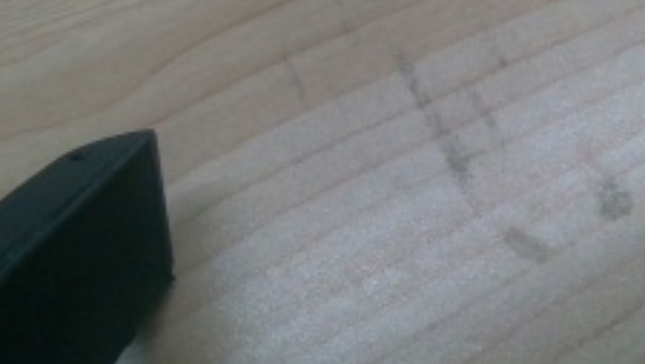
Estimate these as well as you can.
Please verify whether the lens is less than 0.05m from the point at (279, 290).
No
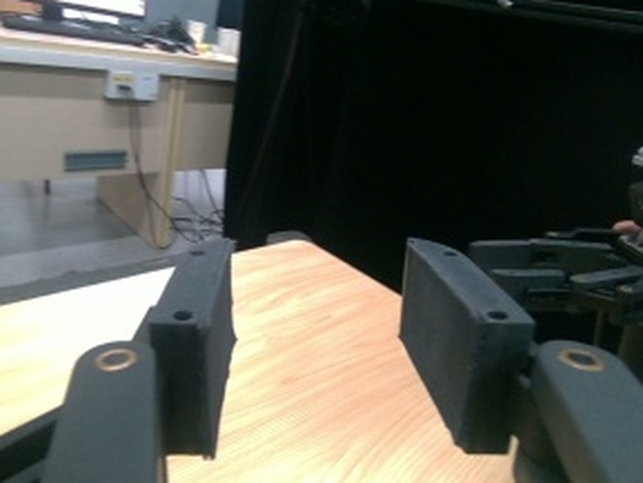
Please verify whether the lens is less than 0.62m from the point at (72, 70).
No
